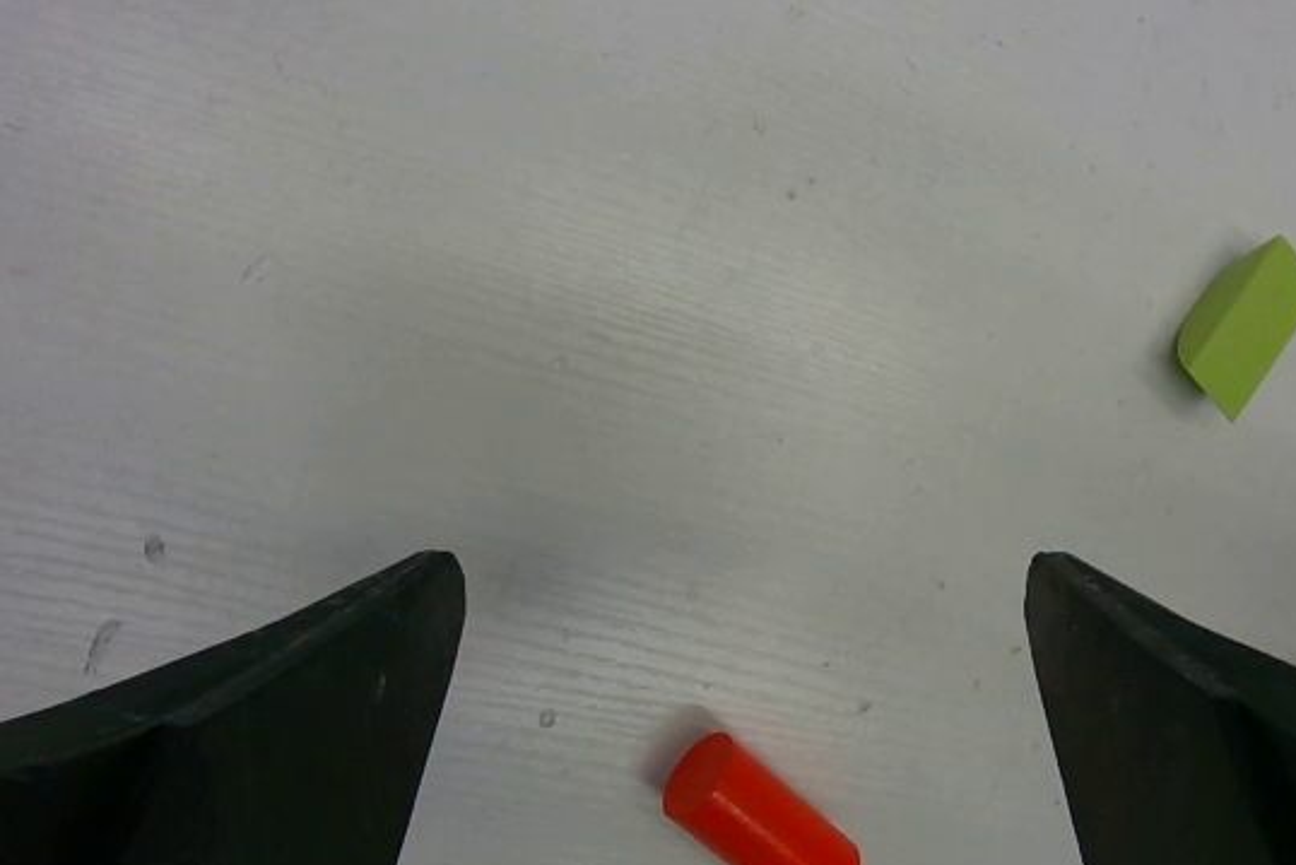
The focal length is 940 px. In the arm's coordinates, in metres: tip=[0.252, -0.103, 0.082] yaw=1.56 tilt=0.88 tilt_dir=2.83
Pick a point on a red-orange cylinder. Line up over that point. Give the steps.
Red-orange cylinder: pixel (762, 827)
Where the gripper would land: (626, 559)
Offset right in the picture ≈ 0.030 m
Offset up in the picture ≈ -0.065 m
Picture right, in the arm's axes = (cos(yaw), sin(yaw)) = (cos(1.56), sin(1.56)) = (0.011, 1.000)
Picture up, in the arm's axes = (-sin(yaw), cos(yaw)) = (-1.000, 0.011)
Move = offset right * picture right + offset up * picture up = 0.030 * (0.011, 1.000) + (-0.065) * (-1.000, 0.011) = (0.065, 0.029) m
New position = tip + move = (0.252, -0.103) + (0.065, 0.029) = (0.317, -0.074) m
Distance to move = sqrt(0.065^2 + 0.029^2) = 0.071 m
Already lined up (within 0.02 m)? 0.071 >= 0.02, so no
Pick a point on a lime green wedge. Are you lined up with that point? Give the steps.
Lime green wedge: pixel (1249, 326)
Where the gripper would land: (626, 559)
Offset right in the picture ≈ 0.180 m
Offset up in the picture ≈ 0.064 m
Picture right, in the arm's axes = (cos(yaw), sin(yaw)) = (cos(1.56), sin(1.56)) = (0.011, 1.000)
Picture up, in the arm's axes = (-sin(yaw), cos(yaw)) = (-1.000, 0.011)
Move = offset right * picture right + offset up * picture up = 0.180 * (0.011, 1.000) + 0.064 * (-1.000, 0.011) = (-0.062, 0.181) m
New position = tip + move = (0.252, -0.103) + (-0.062, 0.181) = (0.190, 0.078) m
Distance to move = sqrt((-0.062)^2 + 0.181^2) = 0.191 m
Lined up (within 0.02 m)? 0.191 >= 0.02, so no
